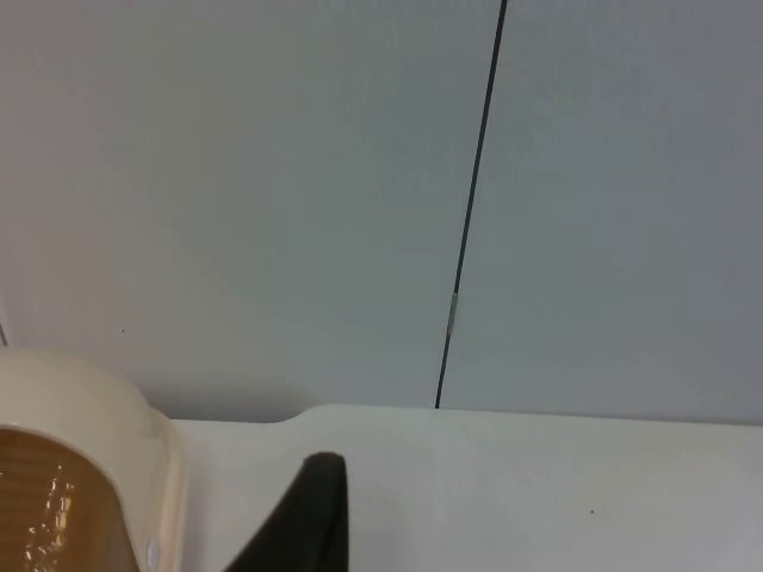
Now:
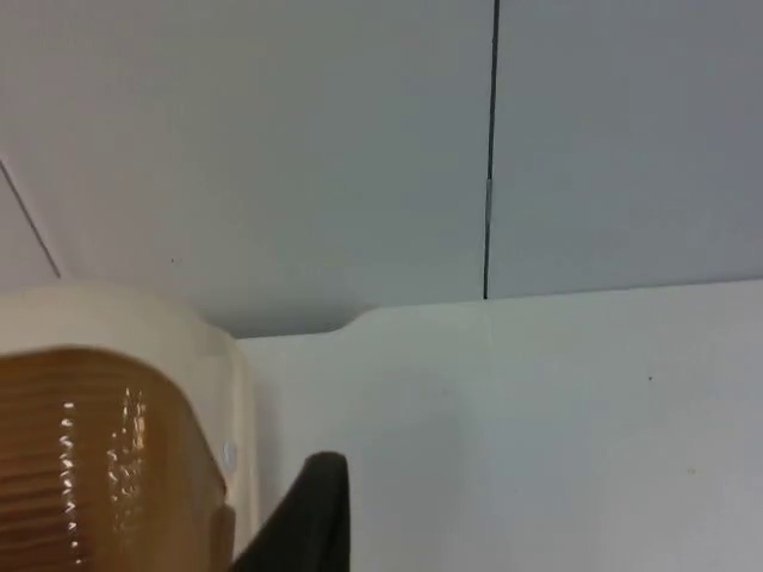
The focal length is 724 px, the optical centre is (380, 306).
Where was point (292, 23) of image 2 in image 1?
[282, 121]
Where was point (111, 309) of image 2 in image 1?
[51, 389]
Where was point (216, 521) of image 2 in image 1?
out of view
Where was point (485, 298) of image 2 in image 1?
[437, 407]
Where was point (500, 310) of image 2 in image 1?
[450, 421]
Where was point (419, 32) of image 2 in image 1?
[403, 147]
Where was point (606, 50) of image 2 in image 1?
[579, 188]
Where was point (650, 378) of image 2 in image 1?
[592, 510]
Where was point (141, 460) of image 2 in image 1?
[57, 562]
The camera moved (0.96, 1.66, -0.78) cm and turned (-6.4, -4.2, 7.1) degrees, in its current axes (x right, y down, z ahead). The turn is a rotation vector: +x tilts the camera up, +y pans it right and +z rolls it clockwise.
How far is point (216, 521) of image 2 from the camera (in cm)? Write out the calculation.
Match in image 1: out of view, so can't triangulate
Depth ~ 41.9 cm
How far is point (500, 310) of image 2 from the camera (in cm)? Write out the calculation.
Match in image 1: (450, 421)
Lens distortion: small
Without the rotation = (450, 421) rotated by (6.4, 4.2, -7.1) degrees = (512, 327)
Disparity in y = 327 - 310 = 17 px
Pixels from centre = 327 - 306 = 21 px
Depth = (focal length * move down - pixels from centre * move ahead) / disparity = (724 * 1.66 - 21 * (-0.78)) / 17 = (1201.84 - (-16.38)) / 17 = 1218.22 / 17 = 71.7 cm
